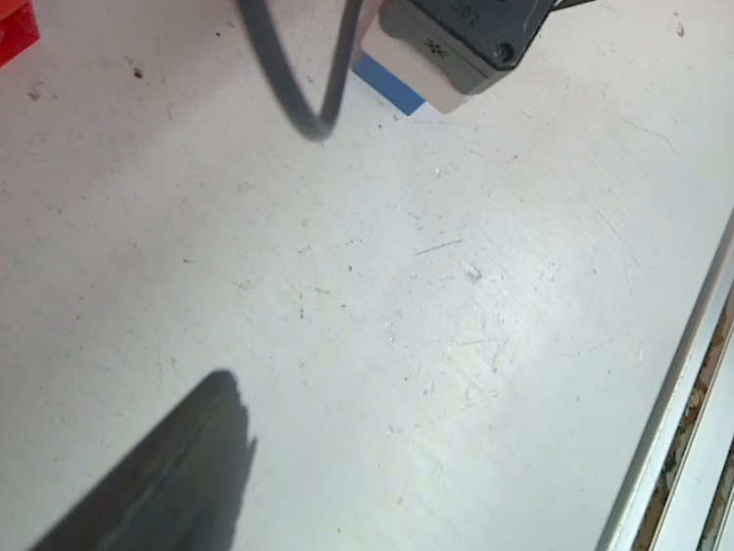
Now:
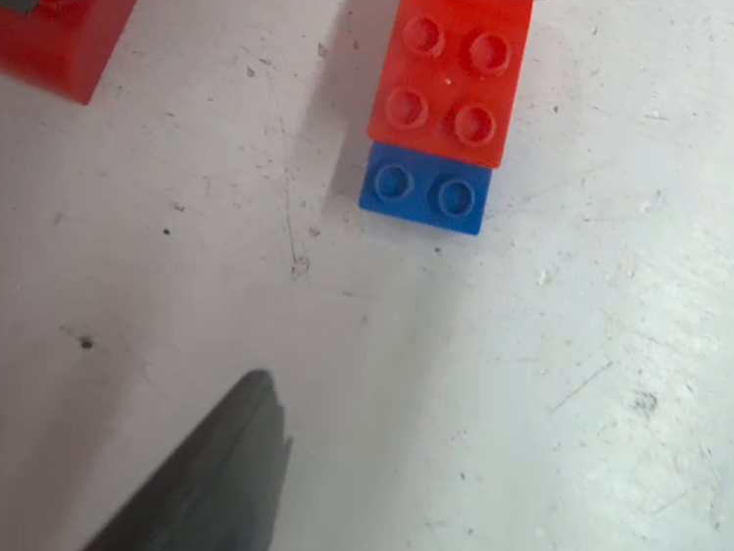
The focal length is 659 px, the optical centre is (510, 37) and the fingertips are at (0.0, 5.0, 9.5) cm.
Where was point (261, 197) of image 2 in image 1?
[284, 44]
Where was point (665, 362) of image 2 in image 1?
[492, 255]
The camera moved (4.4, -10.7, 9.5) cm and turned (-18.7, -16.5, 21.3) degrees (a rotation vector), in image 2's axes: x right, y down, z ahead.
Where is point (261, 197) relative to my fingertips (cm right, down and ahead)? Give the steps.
Match in image 1: (284, 44)
Lens distortion: small
Corrected for the turn = (284, 44) rotated by (18.7, 16.5, -21.3) degrees = (453, -122)
Shift in y = -122 - 197 = -319 px
Pixels from centre = -122 - 37 = -159 px
Depth = (focal length × move down - pixels from centre × move ahead) / shift = (659 × (-10.7) - (-159) × 9.5) / (-319) = (-7051.3 - (-1510.5)) / (-319) = -5540.8 / (-319) = 17.4 cm
Right of the camera ≈ -6.6 cm
Down from the camera ≈ 4.0 cm
Offset = (right, down, depth) - fingertips = (-6.6, 4.0, 17.4) - (0.0, 5.0, 9.5) = (-6.6, -1.0, 7.9) cm
Between the fingers? no
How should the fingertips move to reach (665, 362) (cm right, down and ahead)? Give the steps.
Match in image 1: (492, 255)
Lens distortion: small
Corrected for the turn = (492, 255) rotated by (18.7, 16.5, -21.3) degrees = (721, -3)
Shift in y = -3 - 362 = -365 px
Pixels from centre = -3 - 37 = -40 px
Depth = (focal length × move down - pixels from centre × move ahead) / shift = (659 × (-10.7) - (-40) × 9.5) / (-365) = (-7051.3 - (-380)) / (-365) = -6671.3 / (-365) = 18.3 cm
Right of the camera ≈ 4.3 cm
Down from the camera ≈ 8.4 cm
Offset = (right, down, depth) - fingertips = (4.3, 8.4, 18.3) - (0.0, 5.0, 9.5) = (4.3, 3.4, 8.8) cm
Between the fingers? no
